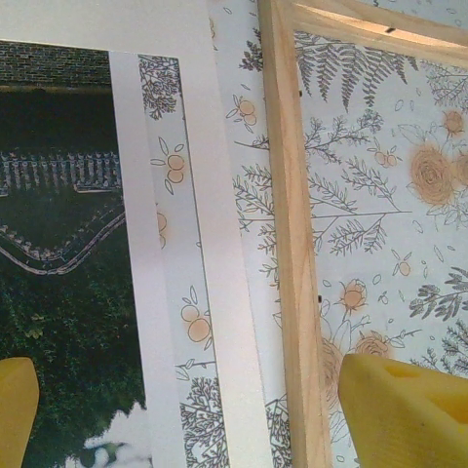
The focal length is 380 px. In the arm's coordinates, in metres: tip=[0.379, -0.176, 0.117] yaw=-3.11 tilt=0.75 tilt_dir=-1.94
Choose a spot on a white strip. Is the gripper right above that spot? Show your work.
White strip: at (141, 219)
Where the gripper would land: (119, 349)
Gap right in the picture ≈ 0.010 m
Gap up in the picture ≈ 0.065 m
Picture right, in the arm's axes = (cos(yaw), sin(yaw)) = (cos(-3.11), sin(-3.11)) = (-1.000, -0.032)
Picture up, in the arm's axes = (-sin(yaw), cos(yaw)) = (0.032, -1.000)
Move = gap right * picture right + gap up * picture up = 0.010 * (-1.000, -0.032) + 0.065 * (0.032, -1.000) = (-0.008, -0.065) m
New position = tip + move = (0.379, -0.176) + (-0.008, -0.065) = (0.371, -0.241) m
Length of the move = sqrt((-0.008)^2 + (-0.065)^2) = 0.065 m
Lined up (within 0.02 m)? 0.065 >= 0.02, so no
